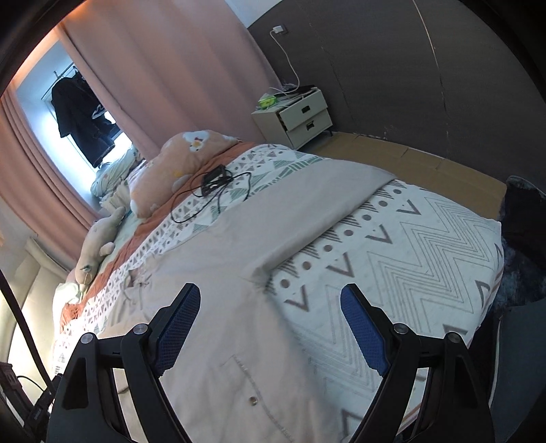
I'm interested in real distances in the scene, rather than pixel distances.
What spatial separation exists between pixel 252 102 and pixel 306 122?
1.645 ft

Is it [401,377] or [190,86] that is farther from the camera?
[190,86]

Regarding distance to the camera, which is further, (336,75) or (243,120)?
(243,120)

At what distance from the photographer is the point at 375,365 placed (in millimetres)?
66

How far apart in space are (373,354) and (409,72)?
1200 millimetres

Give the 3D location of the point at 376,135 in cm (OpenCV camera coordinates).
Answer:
(71.2, -64.4, 123.4)

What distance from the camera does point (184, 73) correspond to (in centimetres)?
123.2

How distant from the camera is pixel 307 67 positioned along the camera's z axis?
3.991ft

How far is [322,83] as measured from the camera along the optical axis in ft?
4.11

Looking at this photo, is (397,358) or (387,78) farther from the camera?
(387,78)

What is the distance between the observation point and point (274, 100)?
1442mm

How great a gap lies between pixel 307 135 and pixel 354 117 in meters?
0.39

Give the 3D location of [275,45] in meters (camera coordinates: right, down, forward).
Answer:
(0.035, -1.458, 1.228)

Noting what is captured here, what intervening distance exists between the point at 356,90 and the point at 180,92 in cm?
126.9

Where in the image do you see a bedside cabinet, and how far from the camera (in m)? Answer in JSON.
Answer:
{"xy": [297, 112], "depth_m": 1.373}

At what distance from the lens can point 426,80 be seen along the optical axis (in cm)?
62.2

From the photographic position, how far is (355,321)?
3.67 inches

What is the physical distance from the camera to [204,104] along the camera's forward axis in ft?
4.66
